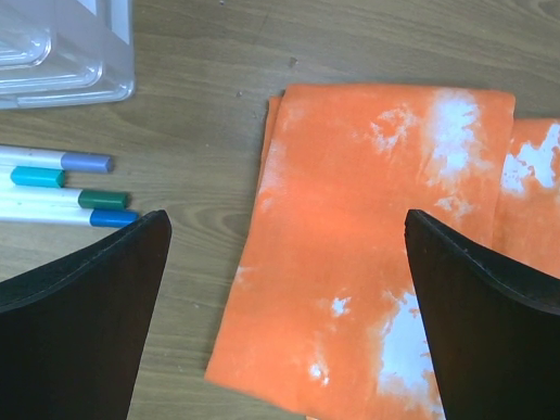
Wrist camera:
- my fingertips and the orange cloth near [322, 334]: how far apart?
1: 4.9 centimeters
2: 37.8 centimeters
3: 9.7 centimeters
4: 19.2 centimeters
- 4
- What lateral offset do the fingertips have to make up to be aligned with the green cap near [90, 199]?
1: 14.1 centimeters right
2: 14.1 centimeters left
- 2
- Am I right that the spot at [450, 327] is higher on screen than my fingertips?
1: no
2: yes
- 1
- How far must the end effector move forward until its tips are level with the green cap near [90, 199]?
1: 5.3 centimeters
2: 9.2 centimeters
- 2
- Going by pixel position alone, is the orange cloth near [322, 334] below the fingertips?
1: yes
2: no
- 1
